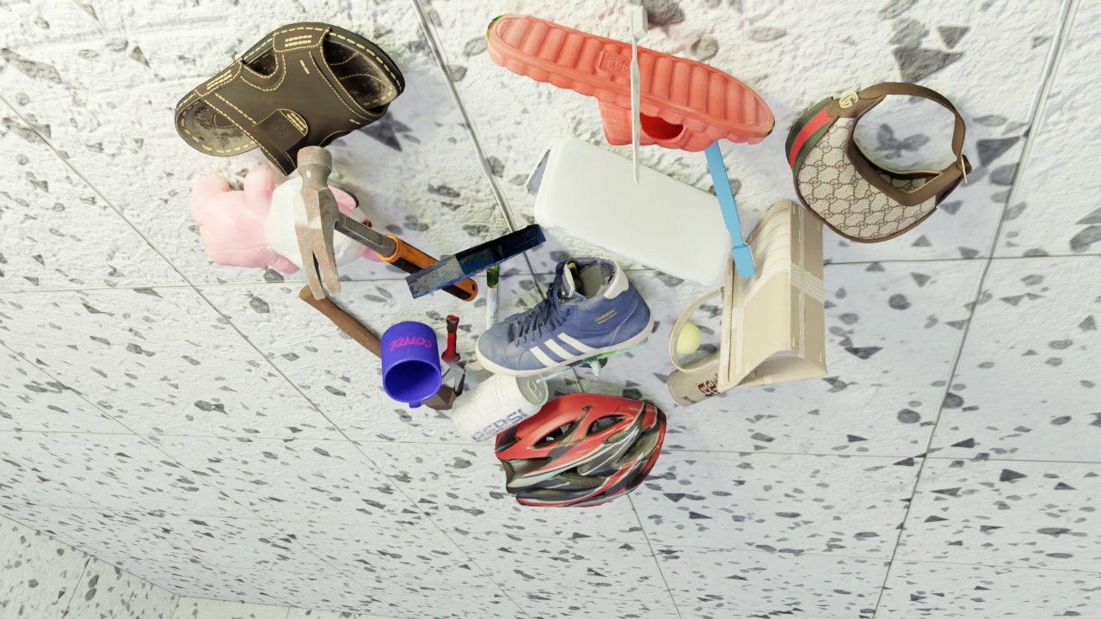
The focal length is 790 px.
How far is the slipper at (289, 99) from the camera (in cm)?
74.1
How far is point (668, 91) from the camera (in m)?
0.624
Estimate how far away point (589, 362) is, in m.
0.991
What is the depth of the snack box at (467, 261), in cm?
85.1
